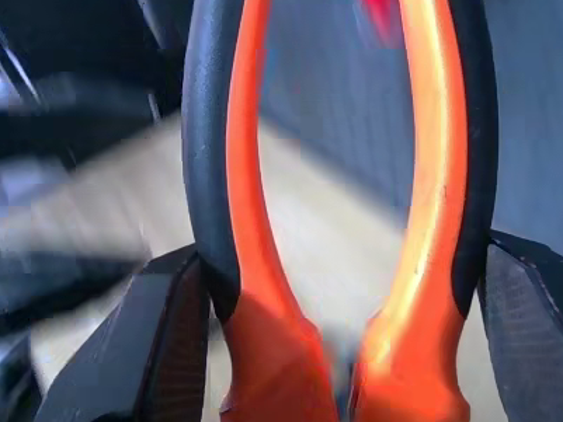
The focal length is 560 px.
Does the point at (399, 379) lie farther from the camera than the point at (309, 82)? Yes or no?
No.
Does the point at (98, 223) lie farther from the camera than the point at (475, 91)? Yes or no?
Yes.
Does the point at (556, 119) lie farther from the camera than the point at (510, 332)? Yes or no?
Yes.
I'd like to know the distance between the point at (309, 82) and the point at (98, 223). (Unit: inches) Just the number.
9.2
